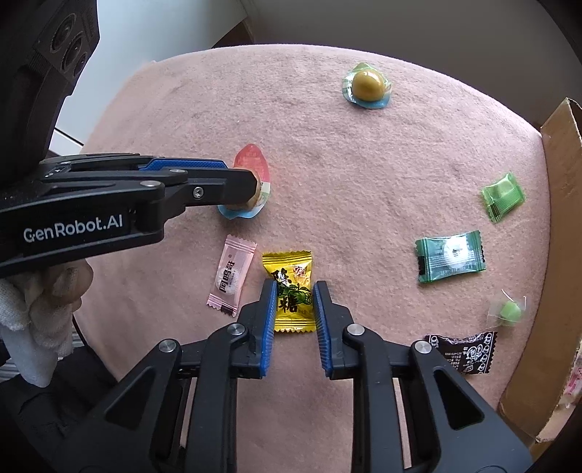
Operator: the depth at the spot at column 395, row 57? Round it.
Robot: It's roughly 0.46m from the lens.
Operator: distance from the green mint near column 451, row 261 to the yellow candy near column 291, row 291? Round it.
Robot: Just about 0.10m.
Operator: Is it the case that the spot at column 407, row 59 lies farther from the camera than the pink sachet near column 231, row 278? Return a boolean.
Robot: True
Operator: Let me know whether the pink worktop near column 363, row 175 is farther from the camera than 0.085m. Return a boolean.
Robot: True
